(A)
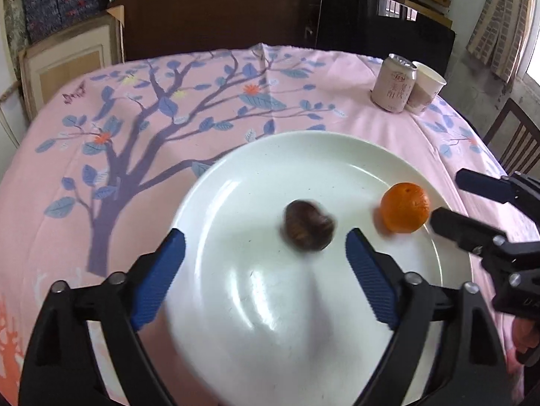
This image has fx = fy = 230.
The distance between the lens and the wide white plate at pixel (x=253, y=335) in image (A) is 5 inches.
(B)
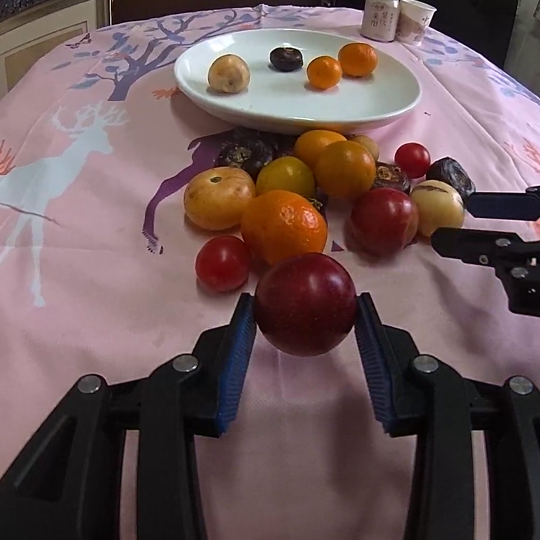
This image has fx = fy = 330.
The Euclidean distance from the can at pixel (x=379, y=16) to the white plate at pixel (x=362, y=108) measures 12 inches.
